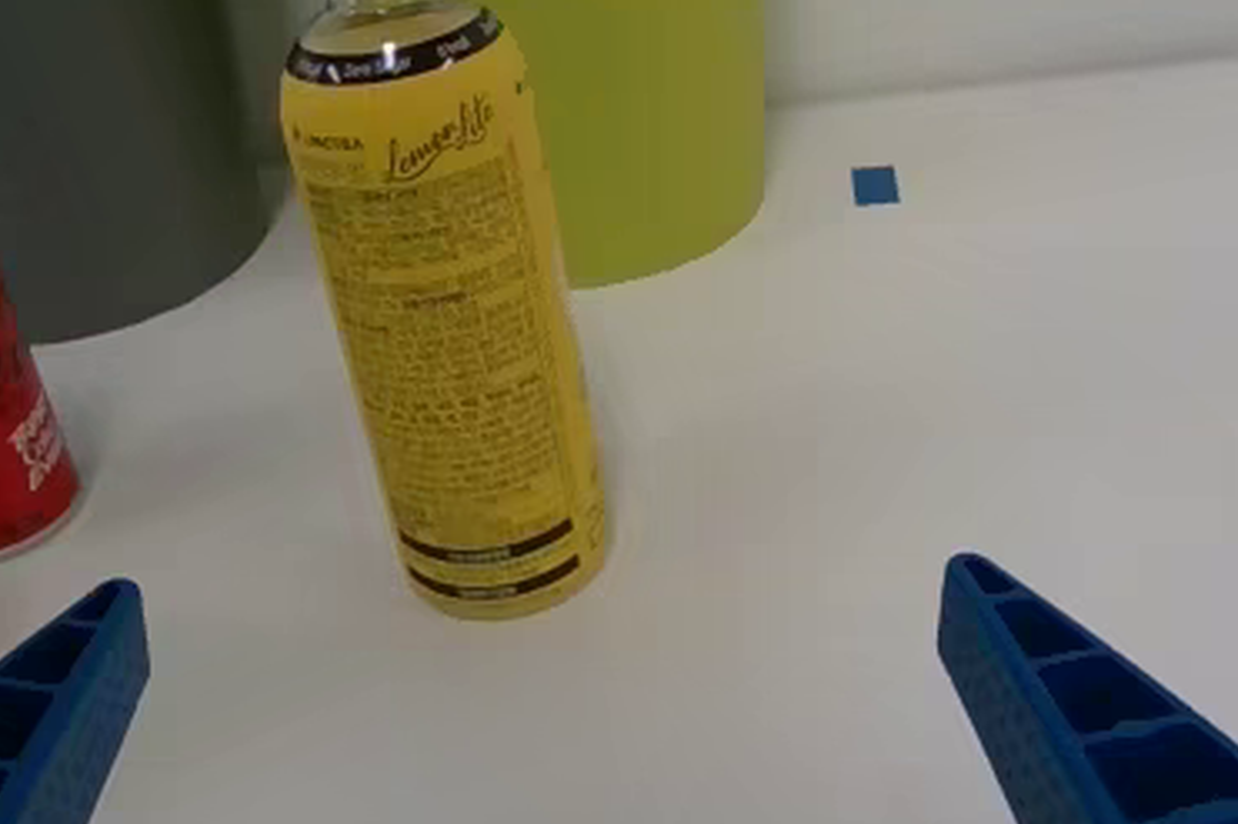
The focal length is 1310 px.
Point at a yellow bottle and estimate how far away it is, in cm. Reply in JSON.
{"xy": [415, 145], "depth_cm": 30.9}
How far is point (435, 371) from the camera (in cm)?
33.8
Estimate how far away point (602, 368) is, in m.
0.487
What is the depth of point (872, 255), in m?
0.529
